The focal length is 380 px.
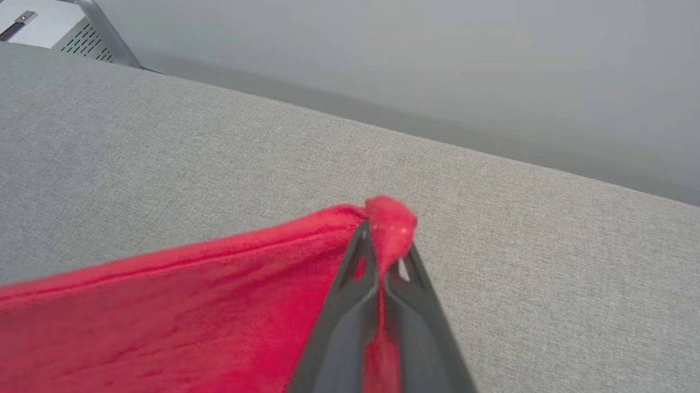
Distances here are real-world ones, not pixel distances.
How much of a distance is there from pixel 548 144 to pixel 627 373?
321mm

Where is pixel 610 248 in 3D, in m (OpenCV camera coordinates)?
(0.201, 0.040, 0.276)

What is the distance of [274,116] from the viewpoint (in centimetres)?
35.9

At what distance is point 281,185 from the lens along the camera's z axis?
31.2cm

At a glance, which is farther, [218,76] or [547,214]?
[218,76]

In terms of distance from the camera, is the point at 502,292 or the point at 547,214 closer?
the point at 502,292

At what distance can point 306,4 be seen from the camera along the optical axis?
0.47m

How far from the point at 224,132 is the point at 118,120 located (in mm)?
104

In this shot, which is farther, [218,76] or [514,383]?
[218,76]

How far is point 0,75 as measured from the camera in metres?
0.40

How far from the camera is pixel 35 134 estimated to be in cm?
35.2

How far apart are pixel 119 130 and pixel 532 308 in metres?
0.38

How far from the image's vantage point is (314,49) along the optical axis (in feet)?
1.74

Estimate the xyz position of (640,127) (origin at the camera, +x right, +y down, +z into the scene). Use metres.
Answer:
(0.329, -0.078, 0.401)

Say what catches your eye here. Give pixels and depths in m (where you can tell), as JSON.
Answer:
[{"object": "garment", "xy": [110, 320]}, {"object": "cushion", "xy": [607, 289], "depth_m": 0.258}]

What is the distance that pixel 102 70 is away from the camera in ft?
1.33

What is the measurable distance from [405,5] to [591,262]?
0.32 meters

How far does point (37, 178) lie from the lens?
0.32m
